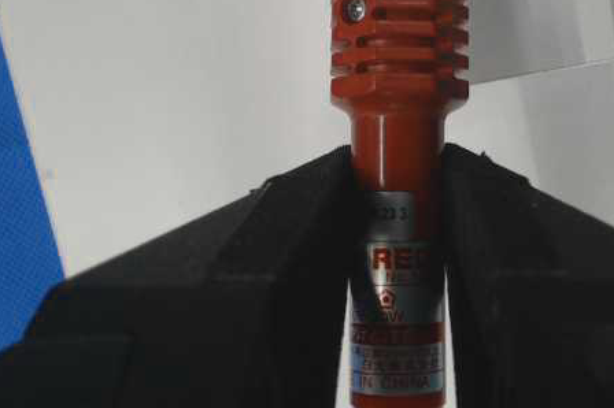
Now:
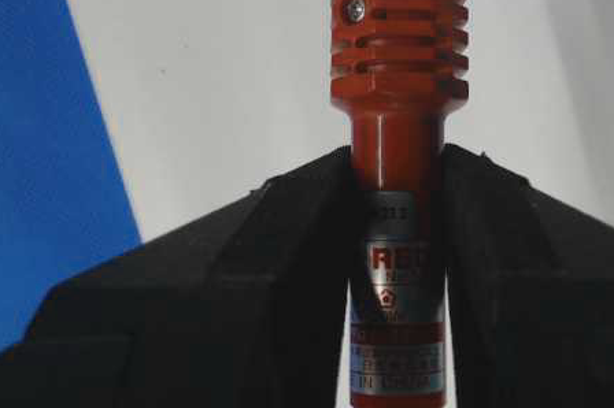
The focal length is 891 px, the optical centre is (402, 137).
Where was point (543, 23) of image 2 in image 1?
hidden
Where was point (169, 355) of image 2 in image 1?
on the gripper
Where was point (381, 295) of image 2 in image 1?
moved
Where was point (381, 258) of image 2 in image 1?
moved
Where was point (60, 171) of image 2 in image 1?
out of view
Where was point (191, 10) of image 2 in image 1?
hidden
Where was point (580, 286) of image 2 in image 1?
on the gripper
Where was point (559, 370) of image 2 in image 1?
on the gripper
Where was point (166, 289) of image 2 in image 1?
on the gripper
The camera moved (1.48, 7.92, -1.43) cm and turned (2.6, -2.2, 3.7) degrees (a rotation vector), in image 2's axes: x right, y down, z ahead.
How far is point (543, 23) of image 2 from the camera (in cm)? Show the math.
In image 1: hidden, so can't triangulate
Depth ≈ 23.1 cm
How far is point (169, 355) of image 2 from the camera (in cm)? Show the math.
In image 1: it moves with the camera, so can't triangulate
Depth ≈ 7.3 cm
